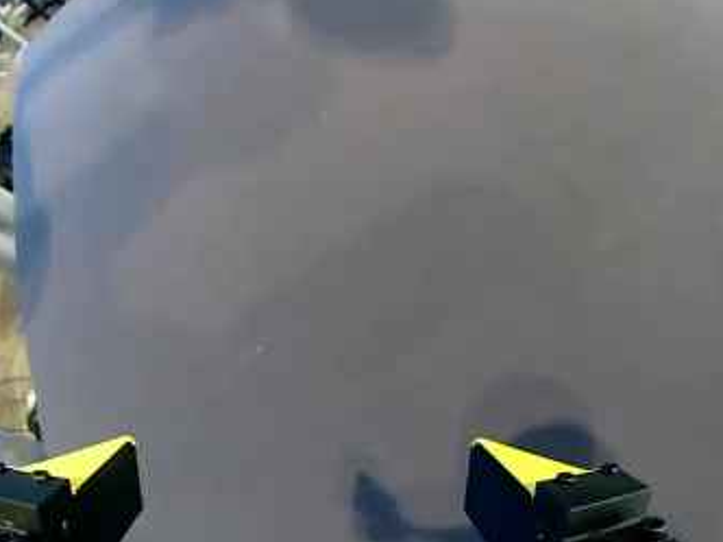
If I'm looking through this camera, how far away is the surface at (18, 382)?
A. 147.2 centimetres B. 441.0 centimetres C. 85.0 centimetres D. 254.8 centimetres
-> A.
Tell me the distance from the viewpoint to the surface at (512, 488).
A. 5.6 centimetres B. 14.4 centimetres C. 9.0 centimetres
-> C.
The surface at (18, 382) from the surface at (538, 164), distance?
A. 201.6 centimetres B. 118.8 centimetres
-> A.
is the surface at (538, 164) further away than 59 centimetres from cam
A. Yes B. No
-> B.
